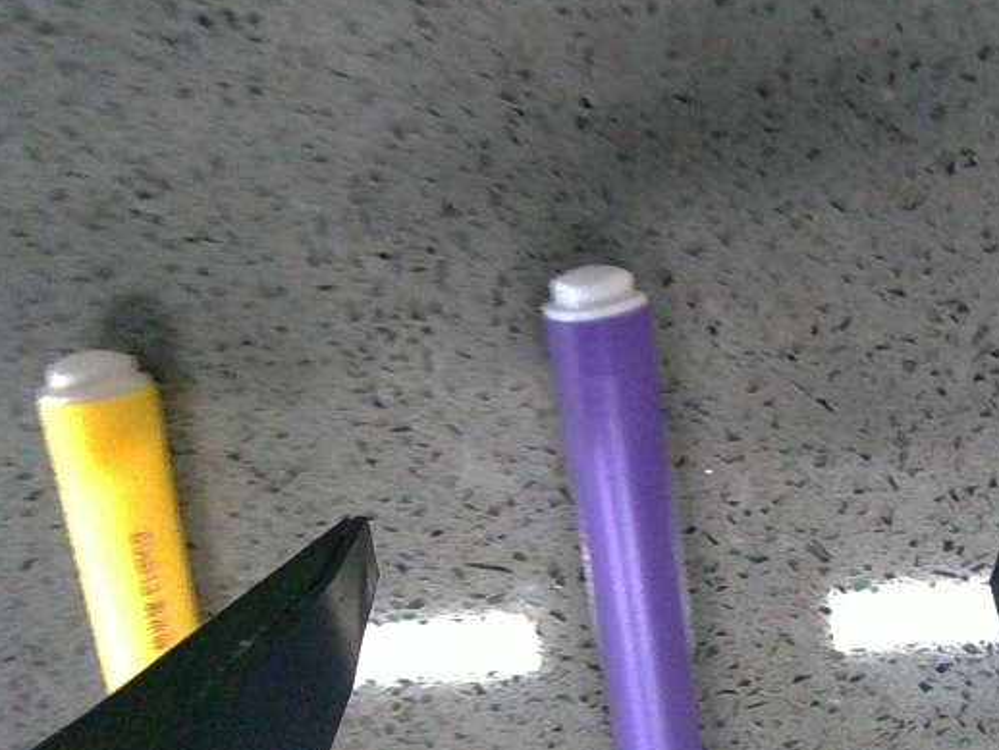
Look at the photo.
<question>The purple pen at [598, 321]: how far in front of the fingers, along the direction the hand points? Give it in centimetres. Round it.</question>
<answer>approximately 3 centimetres</answer>
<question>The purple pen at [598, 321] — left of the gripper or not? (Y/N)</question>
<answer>Y</answer>
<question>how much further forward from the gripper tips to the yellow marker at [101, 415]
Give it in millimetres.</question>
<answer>approximately 28 millimetres</answer>
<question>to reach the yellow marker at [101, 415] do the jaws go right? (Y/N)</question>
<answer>N</answer>
